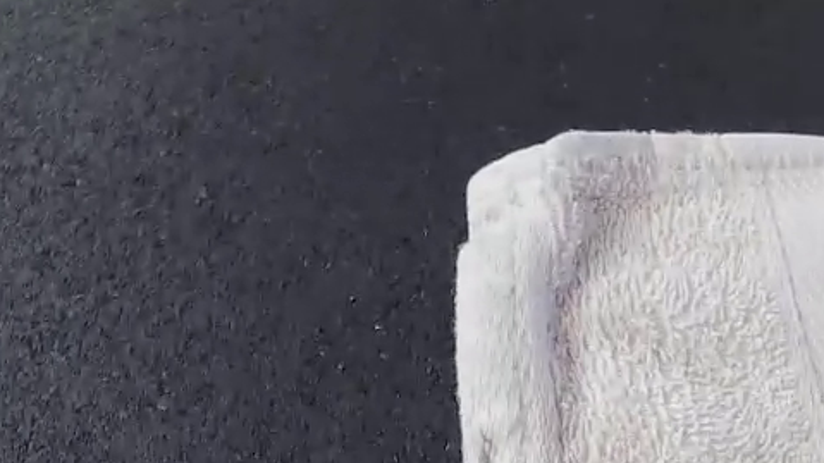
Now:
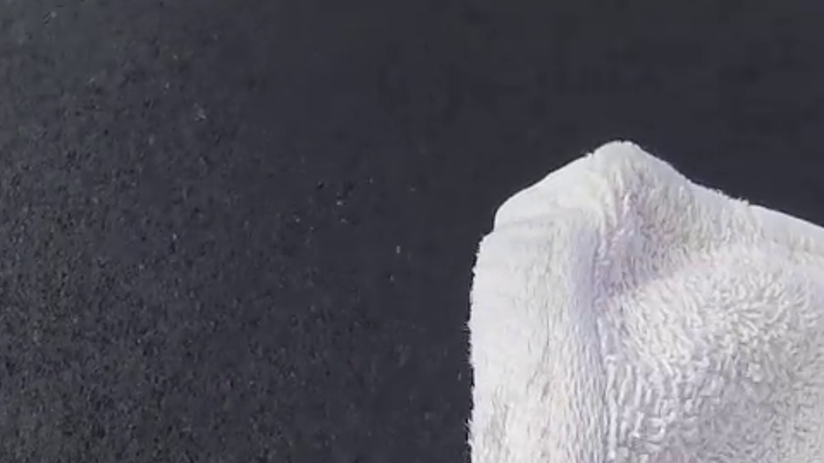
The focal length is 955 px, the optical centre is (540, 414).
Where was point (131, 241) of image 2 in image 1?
[109, 376]
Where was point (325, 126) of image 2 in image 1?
[362, 213]
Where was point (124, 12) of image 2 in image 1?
[117, 55]
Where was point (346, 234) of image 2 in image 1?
[386, 376]
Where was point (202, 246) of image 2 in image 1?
[195, 388]
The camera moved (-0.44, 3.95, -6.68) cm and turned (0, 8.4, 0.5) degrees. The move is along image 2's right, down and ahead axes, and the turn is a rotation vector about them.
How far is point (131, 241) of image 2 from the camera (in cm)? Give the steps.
Match in image 1: (109, 376)
Lens distortion: too large to triangulate
Depth by eye ≈ 23.0 cm
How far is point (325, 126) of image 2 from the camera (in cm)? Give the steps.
Match in image 1: (362, 213)
Lens distortion: too large to triangulate
Depth by eye ≈ 24.8 cm
